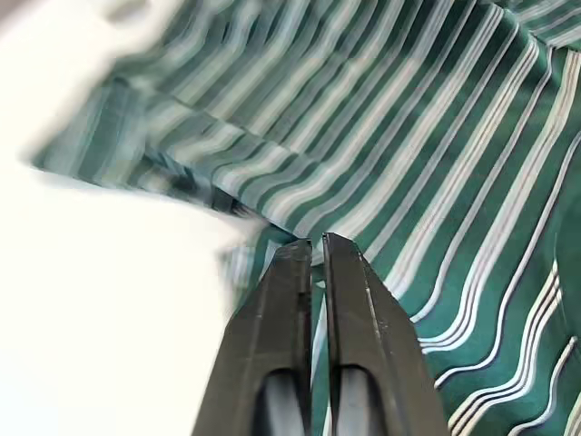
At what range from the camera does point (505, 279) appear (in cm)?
16.5

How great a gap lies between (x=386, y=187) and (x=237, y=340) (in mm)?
170

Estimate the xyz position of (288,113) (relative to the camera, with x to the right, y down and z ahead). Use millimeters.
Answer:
(-7, -100, 235)

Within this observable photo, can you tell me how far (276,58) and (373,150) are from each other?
12.9cm

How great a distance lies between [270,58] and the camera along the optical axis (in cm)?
25.2

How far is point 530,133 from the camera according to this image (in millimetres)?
199

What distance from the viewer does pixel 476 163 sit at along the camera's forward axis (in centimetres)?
19.5

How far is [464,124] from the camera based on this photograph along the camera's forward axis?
0.208m

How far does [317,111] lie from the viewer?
0.233m

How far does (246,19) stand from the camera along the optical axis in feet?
0.844

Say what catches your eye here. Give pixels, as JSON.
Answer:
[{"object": "fabric", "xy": [315, 236]}]

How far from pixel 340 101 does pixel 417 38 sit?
8.4 cm

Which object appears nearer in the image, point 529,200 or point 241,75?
point 529,200

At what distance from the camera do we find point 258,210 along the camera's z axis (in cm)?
19.1

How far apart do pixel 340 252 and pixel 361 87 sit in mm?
208

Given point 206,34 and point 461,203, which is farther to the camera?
point 206,34

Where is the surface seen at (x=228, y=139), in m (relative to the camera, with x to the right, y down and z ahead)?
(-0.055, -0.075, 0.225)
